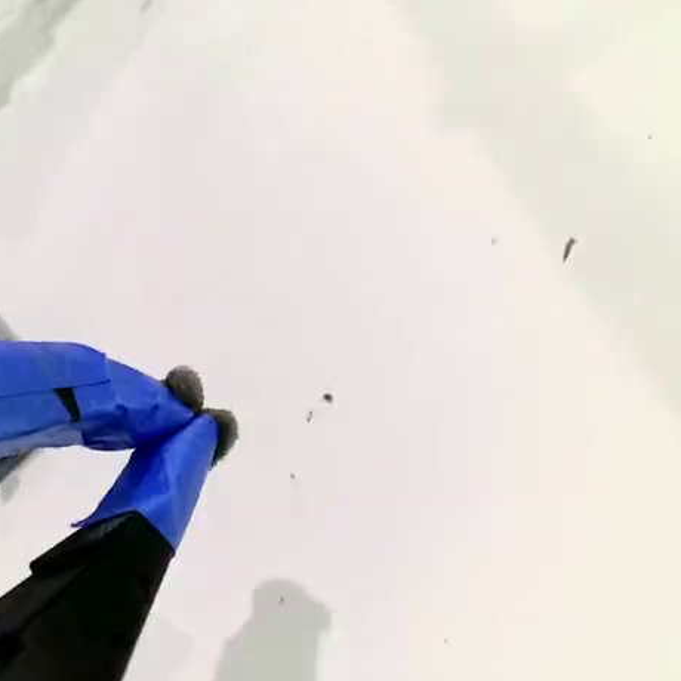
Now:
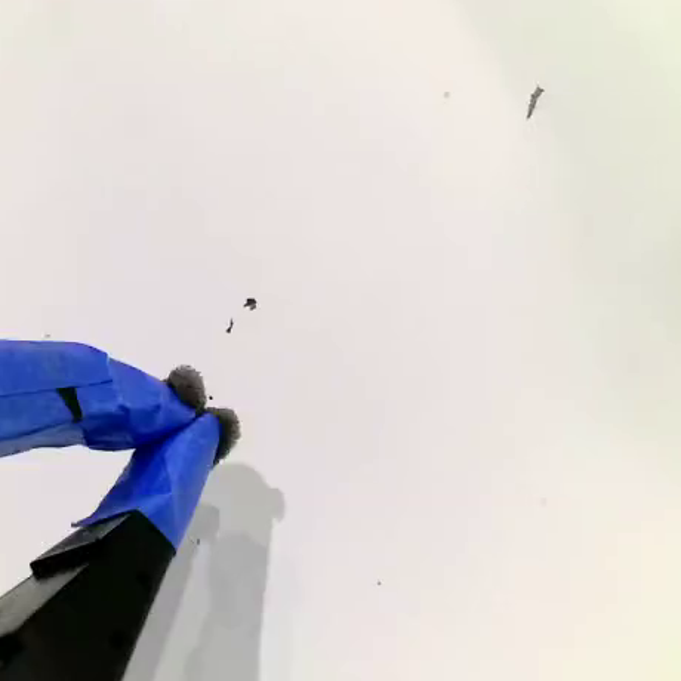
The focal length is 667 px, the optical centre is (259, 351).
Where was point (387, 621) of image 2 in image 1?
[458, 675]
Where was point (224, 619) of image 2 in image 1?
[311, 670]
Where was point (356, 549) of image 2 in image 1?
[429, 611]
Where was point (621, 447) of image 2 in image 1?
[659, 527]
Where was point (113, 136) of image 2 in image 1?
[205, 243]
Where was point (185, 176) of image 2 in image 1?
[270, 280]
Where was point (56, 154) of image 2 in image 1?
[154, 256]
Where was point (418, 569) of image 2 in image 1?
[485, 629]
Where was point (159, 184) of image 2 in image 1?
[246, 285]
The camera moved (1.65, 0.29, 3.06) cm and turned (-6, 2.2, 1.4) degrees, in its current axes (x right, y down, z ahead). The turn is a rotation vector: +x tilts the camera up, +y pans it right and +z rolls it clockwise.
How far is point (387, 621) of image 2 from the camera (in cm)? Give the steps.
Same point in image 1: (458, 675)
Lens distortion: small
Without the rotation = (458, 675) rotated by (6, -2.2, -1.4) degrees = (429, 585)
Parallax in x = 429 - 387 = 42 px
Pixels from centre = 429 - 259 = 170 px
Depth = (focal length * move right - pixels from centre * move ahead) / parallax = (667 * 1.65 - 170 * 3.06) / 42 = (1100.55 - 520.2) / 42 = 580.35 / 42 = 13.8 cm
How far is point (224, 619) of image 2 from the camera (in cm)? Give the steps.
Same point in image 1: (311, 670)
Lens distortion: small
Without the rotation = (311, 670) rotated by (6, -2.2, -1.4) degrees = (290, 586)
Parallax in x = 290 - 224 = 66 px
Pixels from centre = 290 - 259 = 31 px
Depth = (focal length * move right - pixels from centre * move ahead) / parallax = (667 * 1.65 - 31 * 3.06) / 66 = (1100.55 - 94.86) / 66 = 1005.69 / 66 = 15.2 cm
